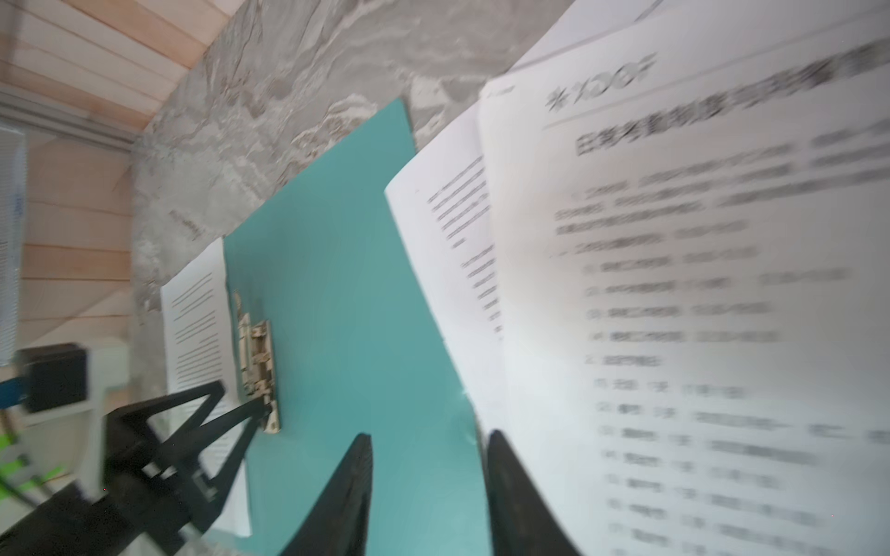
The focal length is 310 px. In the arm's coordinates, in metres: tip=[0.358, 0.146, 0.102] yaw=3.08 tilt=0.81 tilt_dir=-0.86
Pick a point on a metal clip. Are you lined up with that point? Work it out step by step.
Metal clip: at (255, 337)
Where the gripper would land if lowered vertically: (517, 384)
Offset right in the picture ≈ -0.259 m
Offset up in the picture ≈ 0.008 m
Picture right, in the arm's axes = (cos(yaw), sin(yaw)) = (cos(3.08), sin(3.08)) = (-0.998, 0.062)
Picture up, in the arm's axes = (-sin(yaw), cos(yaw)) = (-0.062, -0.998)
Move = offset right × picture right + offset up × picture up = -0.259 × (-0.998, 0.062) + 0.008 × (-0.062, -0.998) = (0.258, -0.024) m
Goal = tip + move = (0.358, 0.146) + (0.258, -0.024) = (0.616, 0.122) m
Length of the move = √(0.258² + (-0.024)²) = 0.259 m
Lined up (within 0.02 m)? 0.259 ≥ 0.02, so no
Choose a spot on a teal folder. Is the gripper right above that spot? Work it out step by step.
Teal folder: at (316, 259)
Where the gripper would land if lowered vertically: (517, 384)
Offset right in the picture ≈ -0.167 m
Offset up in the picture ≈ 0.074 m
Picture right, in the arm's axes = (cos(yaw), sin(yaw)) = (cos(3.08), sin(3.08)) = (-0.998, 0.062)
Picture up, in the arm's axes = (-sin(yaw), cos(yaw)) = (-0.062, -0.998)
Move = offset right × picture right + offset up × picture up = -0.167 × (-0.998, 0.062) + 0.074 × (-0.062, -0.998) = (0.162, -0.084) m
Goal = tip + move = (0.358, 0.146) + (0.162, -0.084) = (0.520, 0.062) m
Length of the move = √(0.162² + (-0.084)²) = 0.182 m
Lined up (within 0.02 m)? 0.182 ≥ 0.02, so no
